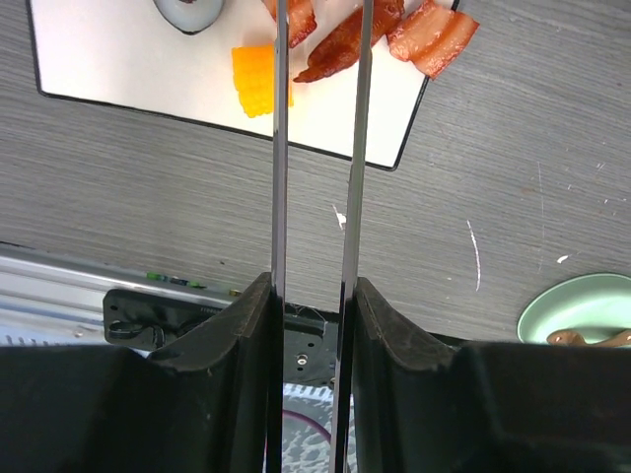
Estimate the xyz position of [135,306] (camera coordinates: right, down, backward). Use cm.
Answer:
(-16.0, 6.1, -34.1)

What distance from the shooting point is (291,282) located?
13.13 inches

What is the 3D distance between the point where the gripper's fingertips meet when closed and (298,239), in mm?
158

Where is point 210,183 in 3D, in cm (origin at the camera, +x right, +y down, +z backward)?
(-7.5, -3.9, -27.6)

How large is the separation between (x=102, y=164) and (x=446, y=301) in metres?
0.30

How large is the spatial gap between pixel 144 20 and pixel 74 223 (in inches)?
6.72

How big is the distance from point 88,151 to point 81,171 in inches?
0.73

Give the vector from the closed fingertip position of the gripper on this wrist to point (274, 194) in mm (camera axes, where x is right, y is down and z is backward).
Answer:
(-28, -49, -131)

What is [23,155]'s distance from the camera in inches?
10.31

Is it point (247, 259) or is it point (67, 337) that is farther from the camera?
point (67, 337)

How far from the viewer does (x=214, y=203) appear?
28.6cm

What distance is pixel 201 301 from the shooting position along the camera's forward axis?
1.135 feet

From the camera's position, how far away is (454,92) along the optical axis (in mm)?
238

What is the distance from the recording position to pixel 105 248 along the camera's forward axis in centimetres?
31.1

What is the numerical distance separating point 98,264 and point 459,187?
0.29m

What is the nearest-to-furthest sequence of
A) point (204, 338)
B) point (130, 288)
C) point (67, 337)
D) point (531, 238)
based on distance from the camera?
1. point (204, 338)
2. point (531, 238)
3. point (130, 288)
4. point (67, 337)

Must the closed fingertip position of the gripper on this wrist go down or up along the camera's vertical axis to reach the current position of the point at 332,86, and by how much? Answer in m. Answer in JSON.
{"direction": "up", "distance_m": 0.103}

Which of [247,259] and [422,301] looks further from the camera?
[422,301]

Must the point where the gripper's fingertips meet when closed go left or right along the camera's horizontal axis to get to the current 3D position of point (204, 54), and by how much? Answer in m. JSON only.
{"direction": "left", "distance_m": 0.058}

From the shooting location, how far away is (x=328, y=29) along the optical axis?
0.20 metres

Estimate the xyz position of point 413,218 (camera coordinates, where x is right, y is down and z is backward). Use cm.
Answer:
(7.4, -1.5, -29.4)

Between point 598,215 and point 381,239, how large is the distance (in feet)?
0.55

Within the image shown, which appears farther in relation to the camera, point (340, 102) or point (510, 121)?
point (510, 121)

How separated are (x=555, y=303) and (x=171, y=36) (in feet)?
1.15

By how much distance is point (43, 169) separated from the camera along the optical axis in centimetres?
26.9

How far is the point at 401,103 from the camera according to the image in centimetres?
22.1

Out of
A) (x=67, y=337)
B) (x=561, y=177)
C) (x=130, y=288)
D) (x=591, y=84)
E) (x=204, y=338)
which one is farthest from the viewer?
(x=67, y=337)
